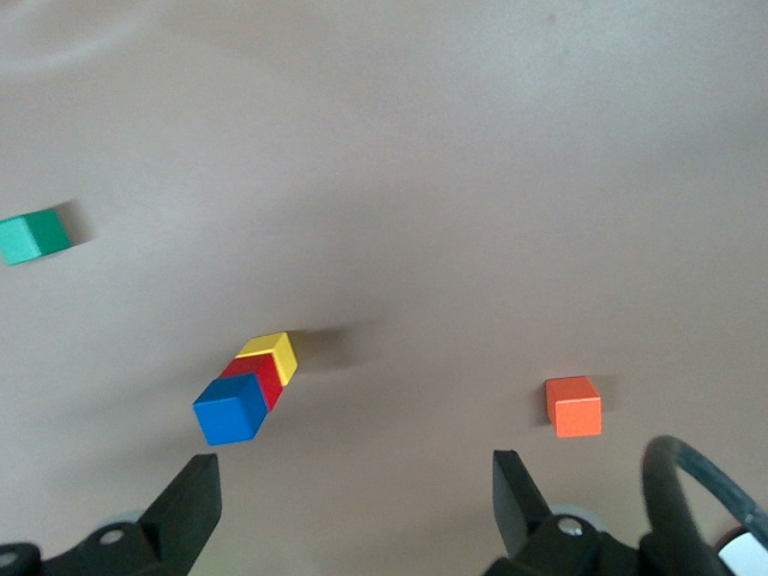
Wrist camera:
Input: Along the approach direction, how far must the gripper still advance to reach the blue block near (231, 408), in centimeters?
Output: Roughly 27.2 centimeters.
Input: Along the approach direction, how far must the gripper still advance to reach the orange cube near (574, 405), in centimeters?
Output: Roughly 34.2 centimeters.
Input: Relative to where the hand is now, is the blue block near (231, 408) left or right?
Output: left
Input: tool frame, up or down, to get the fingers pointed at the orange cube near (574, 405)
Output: Go down.
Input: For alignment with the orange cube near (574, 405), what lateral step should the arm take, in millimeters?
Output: 224 millimeters right, roughly.
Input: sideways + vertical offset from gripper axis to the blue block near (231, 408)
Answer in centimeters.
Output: Go 13.6 centimeters left and 8.6 centimeters down.
